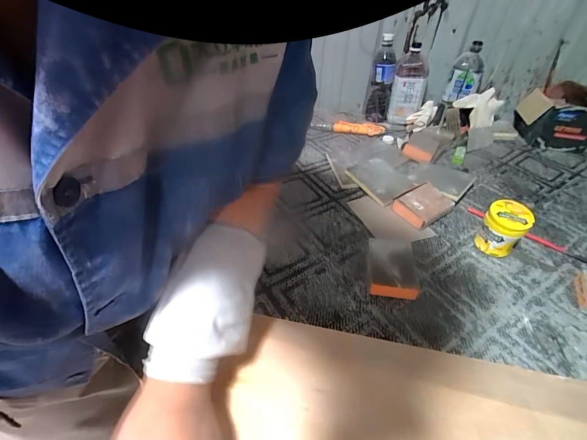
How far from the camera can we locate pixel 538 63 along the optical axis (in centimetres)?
84.3

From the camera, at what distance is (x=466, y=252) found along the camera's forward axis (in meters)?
0.545

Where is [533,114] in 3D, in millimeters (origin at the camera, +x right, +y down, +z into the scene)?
(656, -289, 838)

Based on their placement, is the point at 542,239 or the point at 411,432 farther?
the point at 542,239

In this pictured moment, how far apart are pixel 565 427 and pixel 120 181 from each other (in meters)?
0.484

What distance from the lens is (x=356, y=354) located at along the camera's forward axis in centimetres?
37.3

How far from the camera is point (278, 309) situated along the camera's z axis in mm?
437

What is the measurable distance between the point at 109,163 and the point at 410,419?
36.9 cm

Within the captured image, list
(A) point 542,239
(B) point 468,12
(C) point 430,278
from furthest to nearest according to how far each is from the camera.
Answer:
1. (B) point 468,12
2. (A) point 542,239
3. (C) point 430,278

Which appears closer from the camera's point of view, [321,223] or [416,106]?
[321,223]

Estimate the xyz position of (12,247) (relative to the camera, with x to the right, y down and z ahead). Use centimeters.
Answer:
(-15.3, 1.5, 16.7)

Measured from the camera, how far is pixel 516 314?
450mm

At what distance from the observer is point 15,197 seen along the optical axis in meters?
0.153

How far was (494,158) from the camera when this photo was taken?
795mm

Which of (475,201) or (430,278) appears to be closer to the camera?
(430,278)

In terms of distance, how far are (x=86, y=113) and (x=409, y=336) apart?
430 mm

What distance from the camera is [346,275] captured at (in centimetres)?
49.2

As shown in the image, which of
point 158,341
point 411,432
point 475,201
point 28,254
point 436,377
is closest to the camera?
point 28,254

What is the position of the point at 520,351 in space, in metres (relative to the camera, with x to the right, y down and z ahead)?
(0.303, 0.176, 0.410)

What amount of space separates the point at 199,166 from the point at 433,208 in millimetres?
510

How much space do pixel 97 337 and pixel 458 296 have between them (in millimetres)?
487

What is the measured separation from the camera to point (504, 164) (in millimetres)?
775

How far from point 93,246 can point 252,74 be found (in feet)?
0.515
